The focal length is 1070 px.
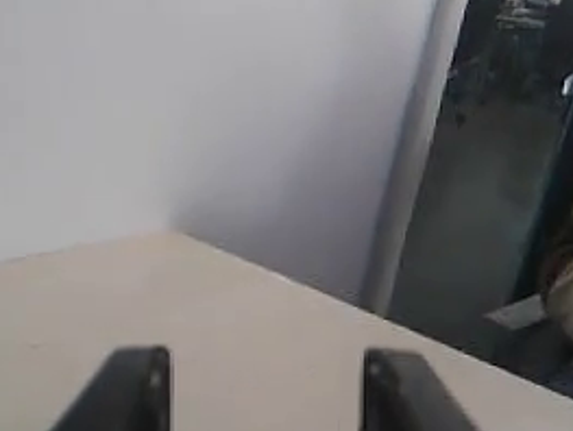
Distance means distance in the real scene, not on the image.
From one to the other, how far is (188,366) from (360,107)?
0.690 metres

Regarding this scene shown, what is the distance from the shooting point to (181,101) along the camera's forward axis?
1.108 meters

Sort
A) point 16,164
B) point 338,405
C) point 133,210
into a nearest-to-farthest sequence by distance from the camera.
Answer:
point 338,405 < point 16,164 < point 133,210

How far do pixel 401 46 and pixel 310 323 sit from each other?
61.6cm

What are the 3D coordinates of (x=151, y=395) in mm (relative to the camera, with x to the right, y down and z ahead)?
(-13, 17, 103)

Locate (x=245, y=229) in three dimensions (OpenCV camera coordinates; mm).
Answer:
(-51, 17, 1309)

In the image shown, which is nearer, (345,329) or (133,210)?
(345,329)

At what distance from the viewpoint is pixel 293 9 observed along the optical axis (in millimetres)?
1218

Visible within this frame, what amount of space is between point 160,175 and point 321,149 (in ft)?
1.080

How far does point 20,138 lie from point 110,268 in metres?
0.152

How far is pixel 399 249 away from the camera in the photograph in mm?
1615

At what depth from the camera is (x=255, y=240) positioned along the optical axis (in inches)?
52.72

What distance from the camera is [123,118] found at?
1.039 meters

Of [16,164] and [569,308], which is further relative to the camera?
[569,308]

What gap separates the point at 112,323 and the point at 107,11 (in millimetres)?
287

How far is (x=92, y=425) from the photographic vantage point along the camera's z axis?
0.096m

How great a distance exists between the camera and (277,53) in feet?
4.023

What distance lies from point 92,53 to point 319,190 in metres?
0.522

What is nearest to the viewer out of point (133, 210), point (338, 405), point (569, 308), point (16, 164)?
point (338, 405)

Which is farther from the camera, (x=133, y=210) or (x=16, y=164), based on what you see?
(x=133, y=210)

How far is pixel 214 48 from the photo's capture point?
1121 millimetres

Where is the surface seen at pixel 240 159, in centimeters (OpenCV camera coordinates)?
(-5.3, -6.5, 124.3)

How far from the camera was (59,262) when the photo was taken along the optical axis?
994mm
